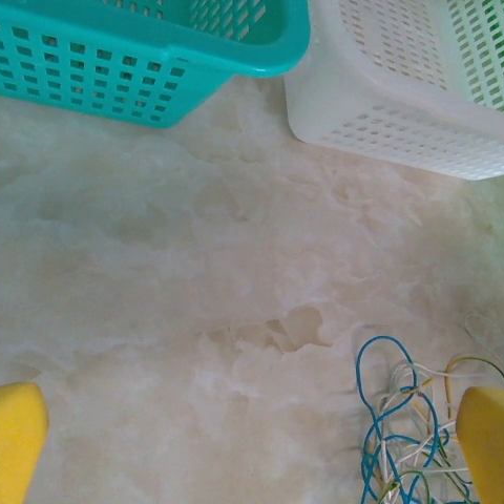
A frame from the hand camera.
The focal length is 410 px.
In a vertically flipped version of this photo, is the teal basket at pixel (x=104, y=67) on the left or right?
Left.

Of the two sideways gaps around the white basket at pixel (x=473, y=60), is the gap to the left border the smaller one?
No.

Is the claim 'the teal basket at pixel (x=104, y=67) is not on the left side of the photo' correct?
No.

